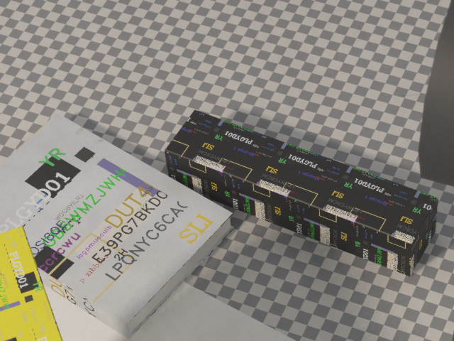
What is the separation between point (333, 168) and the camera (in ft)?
3.418

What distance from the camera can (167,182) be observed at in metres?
1.073

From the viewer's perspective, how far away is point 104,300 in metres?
1.007

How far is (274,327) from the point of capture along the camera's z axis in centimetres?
100.5

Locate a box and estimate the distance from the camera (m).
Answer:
[303,192], 1.030 m

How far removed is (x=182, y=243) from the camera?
103.5 cm

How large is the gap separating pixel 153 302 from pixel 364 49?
0.301 meters

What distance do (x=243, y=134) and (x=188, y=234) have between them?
0.292 feet

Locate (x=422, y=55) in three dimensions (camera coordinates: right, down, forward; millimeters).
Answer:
(160, -94, 1166)

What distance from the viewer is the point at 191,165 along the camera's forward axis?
3.483ft

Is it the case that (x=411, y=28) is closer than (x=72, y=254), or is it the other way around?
(x=72, y=254)

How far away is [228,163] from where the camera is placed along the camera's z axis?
3.453 feet

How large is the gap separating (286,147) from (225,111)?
0.325 feet

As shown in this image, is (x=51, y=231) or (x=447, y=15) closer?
(x=447, y=15)

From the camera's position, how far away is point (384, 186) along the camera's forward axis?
1028 millimetres

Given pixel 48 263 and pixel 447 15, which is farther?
pixel 48 263

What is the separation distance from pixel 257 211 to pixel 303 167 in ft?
0.164

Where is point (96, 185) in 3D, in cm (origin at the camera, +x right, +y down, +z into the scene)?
(-9.8, 1.2, 107.6)
